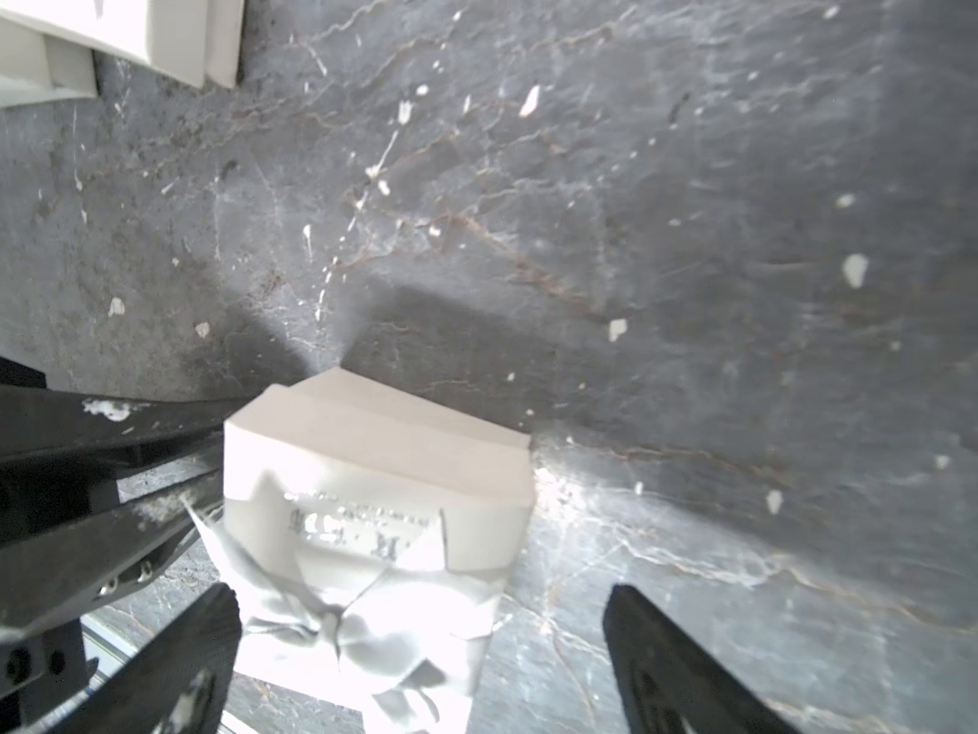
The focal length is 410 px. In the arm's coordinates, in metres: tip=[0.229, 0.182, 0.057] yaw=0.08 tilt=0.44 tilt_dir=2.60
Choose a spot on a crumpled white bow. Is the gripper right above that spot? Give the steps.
Crumpled white bow: pixel (365, 622)
Where the gripper would land: (454, 596)
Offset right in the picture ≈ -0.021 m
Offset up in the picture ≈ -0.009 m
Picture right, in the arm's axes = (cos(yaw), sin(yaw)) = (cos(0.08), sin(0.08)) = (0.997, 0.080)
Picture up, in the arm's axes = (-sin(yaw), cos(yaw)) = (-0.080, 0.997)
Move = offset right * picture right + offset up * picture up = -0.021 * (0.997, 0.080) + (-0.009) * (-0.080, 0.997) = (-0.020, -0.011) m
New position = tip + move = (0.229, 0.182) + (-0.020, -0.011) = (0.209, 0.171) m
Length of the move = sqrt((-0.020)^2 + (-0.011)^2) = 0.023 m
Lined up (within 0.02 m)? 0.023 >= 0.02, so no
